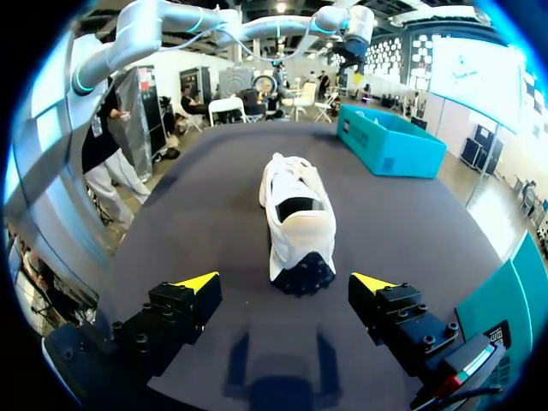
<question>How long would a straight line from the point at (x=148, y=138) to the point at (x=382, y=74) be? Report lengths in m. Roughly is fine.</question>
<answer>6.85</answer>
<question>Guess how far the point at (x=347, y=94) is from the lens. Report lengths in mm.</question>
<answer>5055</answer>
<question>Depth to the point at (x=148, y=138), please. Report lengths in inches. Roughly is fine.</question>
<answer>69</answer>
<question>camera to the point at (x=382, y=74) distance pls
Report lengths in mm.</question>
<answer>4224</answer>
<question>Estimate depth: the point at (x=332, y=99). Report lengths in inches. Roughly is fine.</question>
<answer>150</answer>
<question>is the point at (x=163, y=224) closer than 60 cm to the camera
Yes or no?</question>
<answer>yes</answer>
